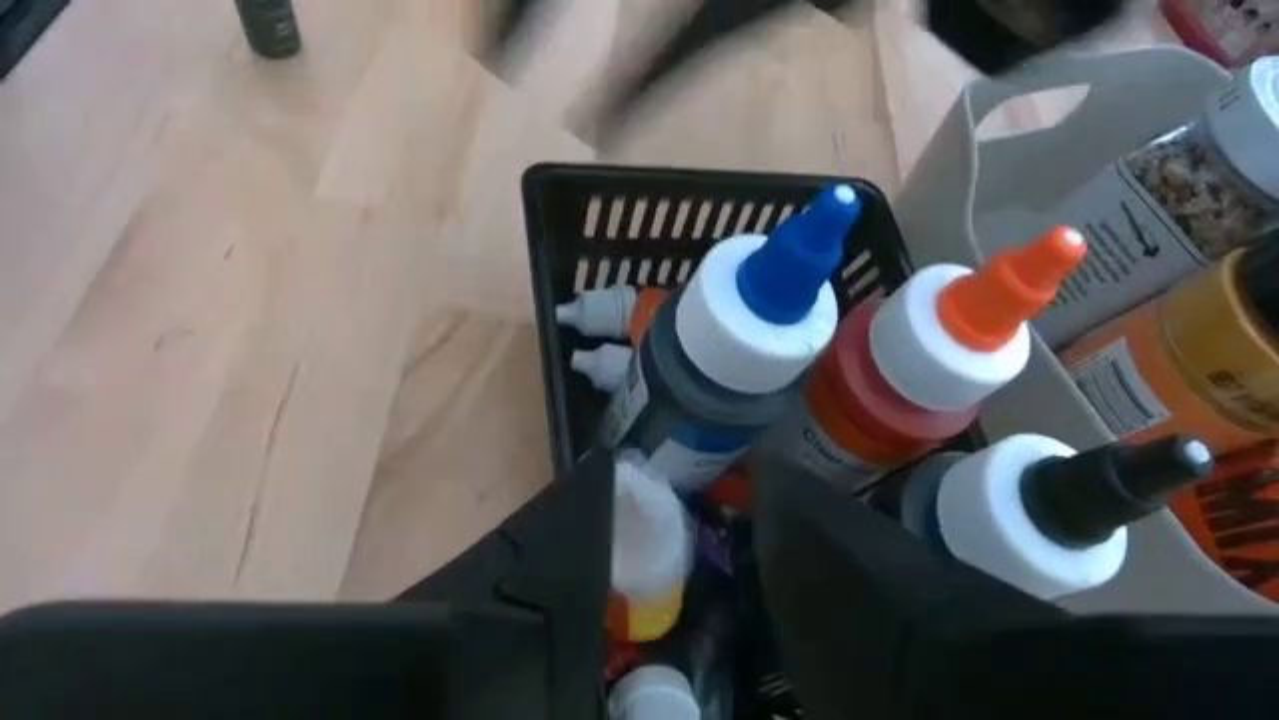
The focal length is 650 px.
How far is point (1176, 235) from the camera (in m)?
0.193
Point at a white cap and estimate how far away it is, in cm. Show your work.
Position in the image: (640, 541)
Edge pixels: (650, 599), (655, 477)
Size in pixels = √((655 − 650)² + (599 − 477)²) = 122 px
Physical size ≈ 2.6 cm
Distance = focal length × physical size ÷ size in pixels = 650 × 2.6 ÷ 122 = 13.9 cm
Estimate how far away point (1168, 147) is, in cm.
19.0
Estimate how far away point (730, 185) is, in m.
0.189
